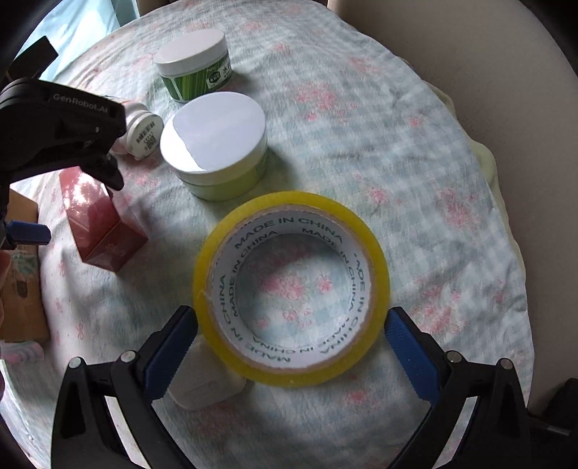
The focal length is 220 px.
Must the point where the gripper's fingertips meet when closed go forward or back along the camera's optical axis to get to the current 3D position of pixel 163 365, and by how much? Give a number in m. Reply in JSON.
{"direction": "back", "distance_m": 0.060}

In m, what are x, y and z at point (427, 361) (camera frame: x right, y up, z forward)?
(0.053, -0.045, 0.065)

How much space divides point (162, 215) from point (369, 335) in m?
0.16

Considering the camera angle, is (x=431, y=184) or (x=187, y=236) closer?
(x=187, y=236)

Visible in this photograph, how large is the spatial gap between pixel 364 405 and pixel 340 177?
17.6cm

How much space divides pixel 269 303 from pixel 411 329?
8.4 cm

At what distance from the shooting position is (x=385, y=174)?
6.55 inches

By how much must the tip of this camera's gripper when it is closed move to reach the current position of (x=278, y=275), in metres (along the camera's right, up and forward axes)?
(-0.009, 0.017, 0.010)

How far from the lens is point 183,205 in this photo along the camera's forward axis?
14.7 centimetres

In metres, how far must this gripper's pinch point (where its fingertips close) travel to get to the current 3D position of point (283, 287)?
0.01

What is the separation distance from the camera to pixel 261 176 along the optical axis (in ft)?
0.48

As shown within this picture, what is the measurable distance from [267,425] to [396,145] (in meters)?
0.25

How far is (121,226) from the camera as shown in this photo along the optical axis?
0.331ft

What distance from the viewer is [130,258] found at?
133mm

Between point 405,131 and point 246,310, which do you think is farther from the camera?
point 405,131

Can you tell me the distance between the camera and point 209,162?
106 mm

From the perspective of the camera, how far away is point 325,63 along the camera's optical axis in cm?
19.3

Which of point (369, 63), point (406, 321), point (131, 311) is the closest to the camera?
point (406, 321)

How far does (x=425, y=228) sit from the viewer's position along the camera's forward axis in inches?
6.18

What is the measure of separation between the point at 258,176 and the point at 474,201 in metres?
0.21

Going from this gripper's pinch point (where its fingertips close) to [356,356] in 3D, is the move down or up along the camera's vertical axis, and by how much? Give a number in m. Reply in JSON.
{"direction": "down", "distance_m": 0.024}

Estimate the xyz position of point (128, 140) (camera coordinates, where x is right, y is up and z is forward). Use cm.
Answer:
(-12.6, 8.2, 12.6)

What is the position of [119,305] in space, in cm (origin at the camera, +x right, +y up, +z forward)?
(-12.7, -4.5, 12.5)

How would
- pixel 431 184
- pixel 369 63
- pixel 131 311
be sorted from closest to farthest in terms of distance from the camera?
1. pixel 131 311
2. pixel 431 184
3. pixel 369 63

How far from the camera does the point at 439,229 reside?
0.16 m

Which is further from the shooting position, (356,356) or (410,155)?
(410,155)

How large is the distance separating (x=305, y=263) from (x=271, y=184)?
0.06m
